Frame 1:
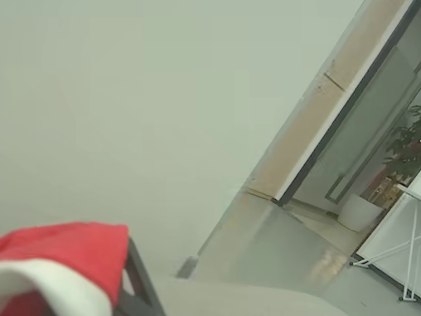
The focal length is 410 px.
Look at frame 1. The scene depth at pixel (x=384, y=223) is three hundred fifty-one centimetres.
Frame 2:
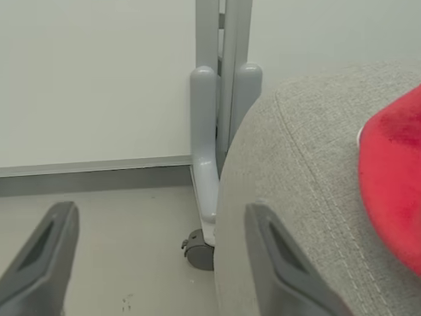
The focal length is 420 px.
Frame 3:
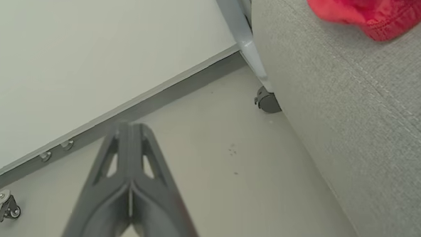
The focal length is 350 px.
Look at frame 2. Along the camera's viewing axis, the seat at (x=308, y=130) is thirty centimetres out.
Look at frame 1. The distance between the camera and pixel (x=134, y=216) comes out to eighty-seven centimetres.
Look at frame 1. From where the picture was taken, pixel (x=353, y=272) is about three hundred twenty-four centimetres away.
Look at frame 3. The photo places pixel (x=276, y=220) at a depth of sixty-two centimetres.
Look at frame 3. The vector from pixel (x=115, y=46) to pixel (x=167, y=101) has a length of twenty-three centimetres.
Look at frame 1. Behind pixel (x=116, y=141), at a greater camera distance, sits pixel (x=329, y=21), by twenty-three centimetres.
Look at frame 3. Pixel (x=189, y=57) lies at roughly eighty-seven centimetres from the camera.
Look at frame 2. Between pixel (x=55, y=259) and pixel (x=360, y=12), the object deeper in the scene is pixel (x=360, y=12).
